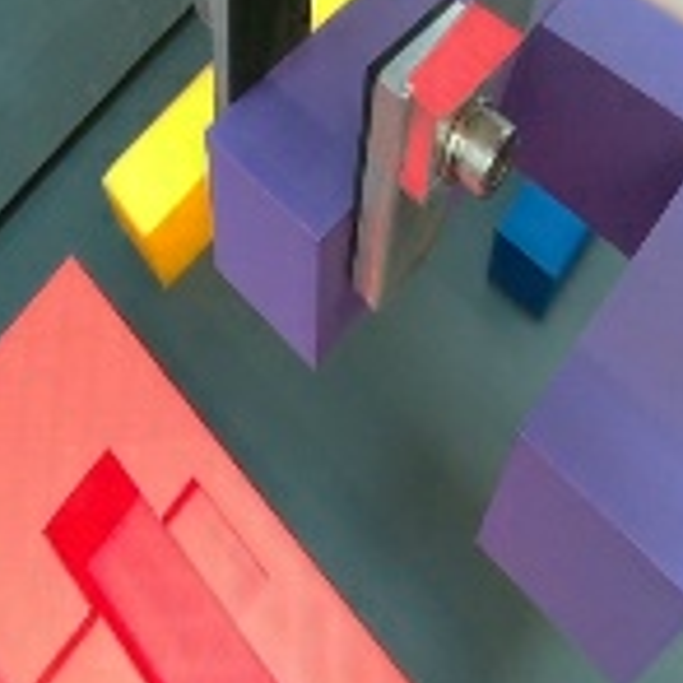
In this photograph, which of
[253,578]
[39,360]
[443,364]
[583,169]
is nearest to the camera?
[583,169]

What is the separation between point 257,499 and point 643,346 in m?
0.164

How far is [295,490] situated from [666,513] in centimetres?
21.9

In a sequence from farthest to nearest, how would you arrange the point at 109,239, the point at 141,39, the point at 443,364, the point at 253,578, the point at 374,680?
the point at 141,39 → the point at 109,239 → the point at 443,364 → the point at 253,578 → the point at 374,680

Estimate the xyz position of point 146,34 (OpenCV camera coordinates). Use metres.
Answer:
(-0.109, -0.128, 0.396)

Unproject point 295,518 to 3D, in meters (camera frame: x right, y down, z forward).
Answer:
(-0.021, 0.057, 0.315)

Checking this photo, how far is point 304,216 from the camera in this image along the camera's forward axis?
0.446 ft

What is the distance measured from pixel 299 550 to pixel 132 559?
0.300ft

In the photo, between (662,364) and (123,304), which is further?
(123,304)

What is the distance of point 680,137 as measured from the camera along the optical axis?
0.514 ft

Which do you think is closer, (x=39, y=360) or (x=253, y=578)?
(x=253, y=578)

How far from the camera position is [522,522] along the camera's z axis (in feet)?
0.431

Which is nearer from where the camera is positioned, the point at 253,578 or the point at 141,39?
the point at 253,578

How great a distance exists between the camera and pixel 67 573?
0.258 metres

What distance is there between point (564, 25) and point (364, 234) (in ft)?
0.216

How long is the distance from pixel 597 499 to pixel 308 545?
8.22 inches

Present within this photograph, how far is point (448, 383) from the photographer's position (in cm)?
33.2

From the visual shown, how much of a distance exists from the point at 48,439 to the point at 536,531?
20.8 cm

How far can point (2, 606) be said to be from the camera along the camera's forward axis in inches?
10.02

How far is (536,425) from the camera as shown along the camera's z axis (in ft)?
0.394

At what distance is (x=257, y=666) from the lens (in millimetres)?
288

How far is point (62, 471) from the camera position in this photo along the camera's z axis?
0.271 meters

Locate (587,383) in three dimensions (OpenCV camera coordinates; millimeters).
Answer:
(40, 5, 123)
